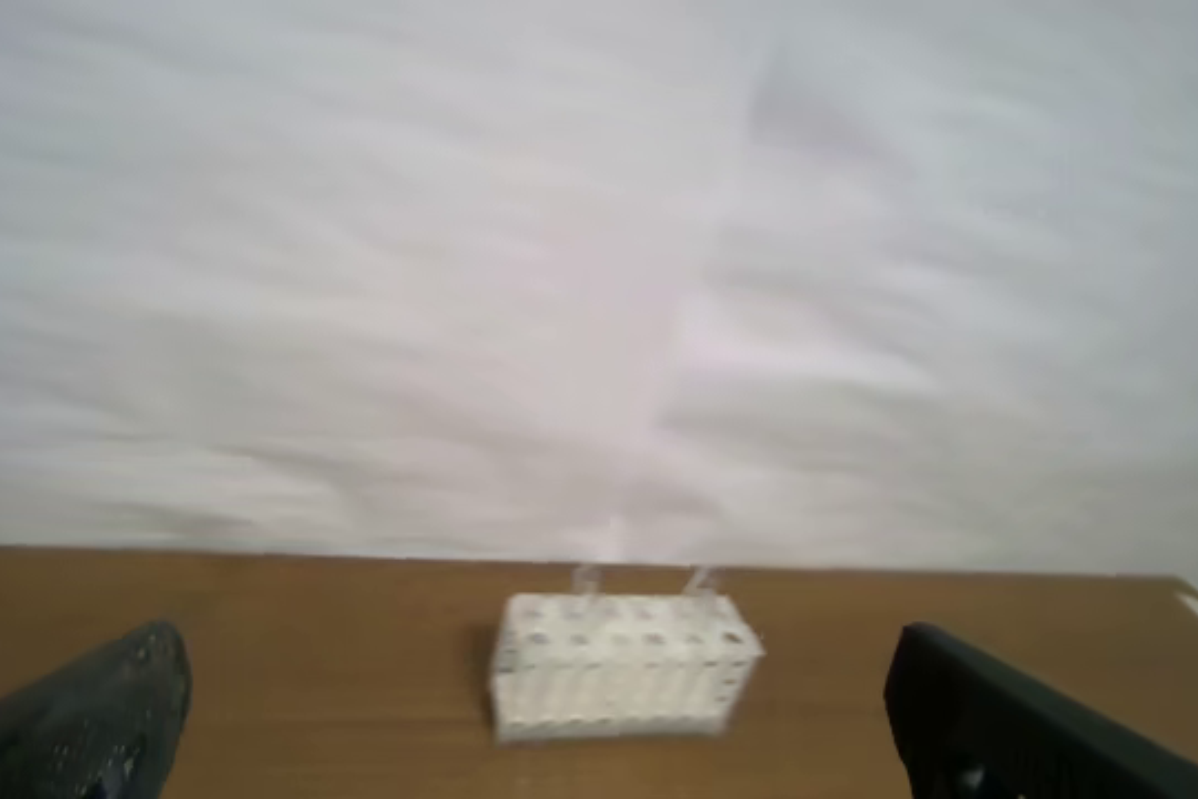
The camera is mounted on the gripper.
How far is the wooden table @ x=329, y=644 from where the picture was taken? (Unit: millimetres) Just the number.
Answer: 558
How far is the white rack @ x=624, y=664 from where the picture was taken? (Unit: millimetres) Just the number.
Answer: 489
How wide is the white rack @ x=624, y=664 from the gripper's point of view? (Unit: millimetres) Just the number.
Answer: 99
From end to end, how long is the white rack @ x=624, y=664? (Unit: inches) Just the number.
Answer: 7.4
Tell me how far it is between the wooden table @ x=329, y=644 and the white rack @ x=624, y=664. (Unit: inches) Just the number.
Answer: 9.1
